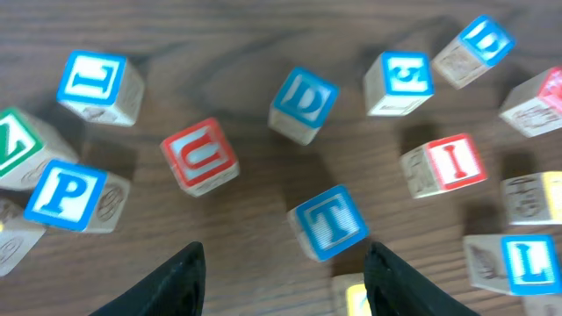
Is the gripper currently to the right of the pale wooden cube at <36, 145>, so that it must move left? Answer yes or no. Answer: Yes.
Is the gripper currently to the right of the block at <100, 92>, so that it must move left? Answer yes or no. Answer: Yes.
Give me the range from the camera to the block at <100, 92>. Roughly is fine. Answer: Around 6 in.
